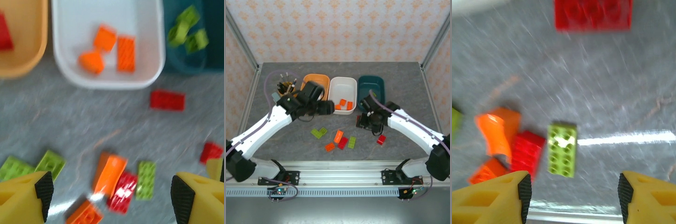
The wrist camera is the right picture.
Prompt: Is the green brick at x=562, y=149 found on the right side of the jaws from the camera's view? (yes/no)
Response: No.

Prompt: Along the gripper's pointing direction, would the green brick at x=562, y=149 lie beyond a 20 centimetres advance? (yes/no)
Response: No.

